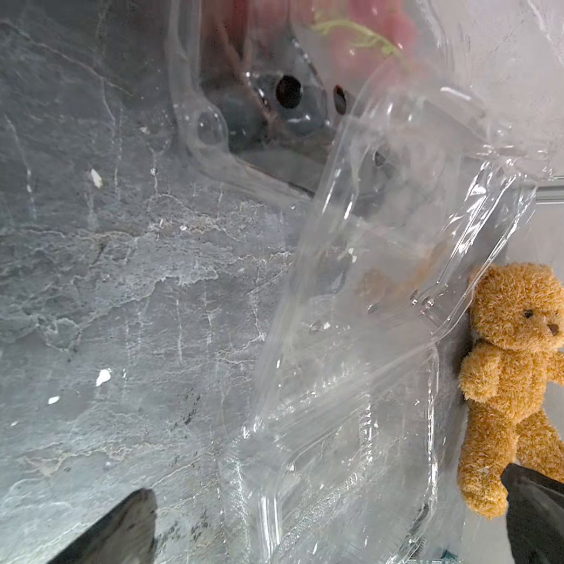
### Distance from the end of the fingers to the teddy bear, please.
0.427 m, roughly.

